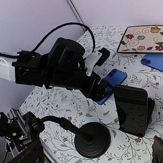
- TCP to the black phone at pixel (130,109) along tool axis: 15 centimeters
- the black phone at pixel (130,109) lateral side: Right
